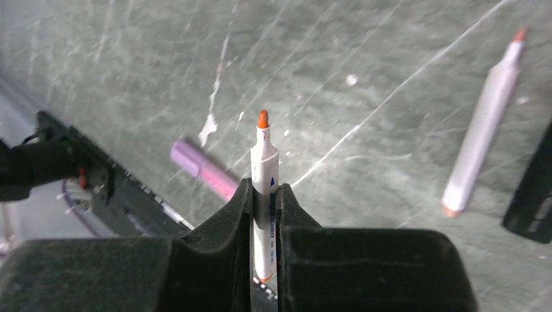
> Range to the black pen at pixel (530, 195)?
Somewhere near 6.1 in.
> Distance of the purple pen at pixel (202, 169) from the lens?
The depth is 11.1 in.
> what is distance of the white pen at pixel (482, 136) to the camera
Maybe 6.4 in.
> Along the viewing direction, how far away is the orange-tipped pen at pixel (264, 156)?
4.8 in, roughly.
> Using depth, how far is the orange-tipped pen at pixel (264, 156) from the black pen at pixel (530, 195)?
That's roughly 5.9 in.
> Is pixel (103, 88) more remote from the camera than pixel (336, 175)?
yes
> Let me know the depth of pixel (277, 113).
About 9.4 in.
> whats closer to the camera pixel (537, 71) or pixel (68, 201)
Pixel (537, 71) is nearer the lens.
